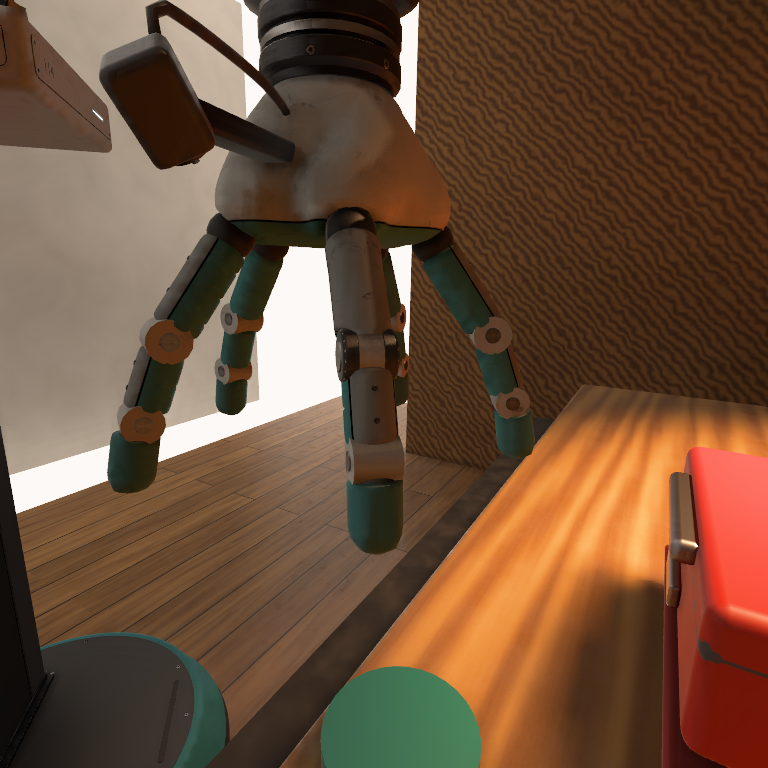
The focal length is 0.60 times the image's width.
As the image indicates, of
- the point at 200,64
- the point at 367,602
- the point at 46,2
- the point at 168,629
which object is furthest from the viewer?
the point at 200,64

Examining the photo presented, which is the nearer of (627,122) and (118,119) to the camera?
(627,122)

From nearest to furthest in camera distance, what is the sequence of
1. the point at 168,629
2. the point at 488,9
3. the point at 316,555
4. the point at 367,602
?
the point at 367,602
the point at 168,629
the point at 316,555
the point at 488,9

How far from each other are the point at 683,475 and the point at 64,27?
3.327 metres

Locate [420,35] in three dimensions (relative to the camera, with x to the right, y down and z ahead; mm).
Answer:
(180, -1722, 2335)

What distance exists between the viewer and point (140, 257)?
114.11 inches

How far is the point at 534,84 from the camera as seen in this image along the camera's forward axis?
83.55 inches

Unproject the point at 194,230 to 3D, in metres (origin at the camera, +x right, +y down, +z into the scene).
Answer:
(-1.283, -1.039, 3.199)

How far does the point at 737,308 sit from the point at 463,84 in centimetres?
158.8

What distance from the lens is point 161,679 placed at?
0.944 metres

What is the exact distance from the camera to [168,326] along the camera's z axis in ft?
0.591

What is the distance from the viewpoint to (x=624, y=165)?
200.8cm

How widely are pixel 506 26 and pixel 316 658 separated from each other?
2.596m

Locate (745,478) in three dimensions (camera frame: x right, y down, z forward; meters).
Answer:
(0.285, 0.075, 0.373)

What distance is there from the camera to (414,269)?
259.2cm

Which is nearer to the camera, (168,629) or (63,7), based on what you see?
(168,629)

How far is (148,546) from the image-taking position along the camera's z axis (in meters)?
1.845

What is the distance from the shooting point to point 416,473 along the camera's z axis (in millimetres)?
2556

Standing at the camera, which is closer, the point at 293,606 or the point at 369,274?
the point at 369,274

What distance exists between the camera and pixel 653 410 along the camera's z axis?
44.04 inches

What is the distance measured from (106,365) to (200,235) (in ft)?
3.550

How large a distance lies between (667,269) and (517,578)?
6.459 ft

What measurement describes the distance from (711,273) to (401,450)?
2272 millimetres
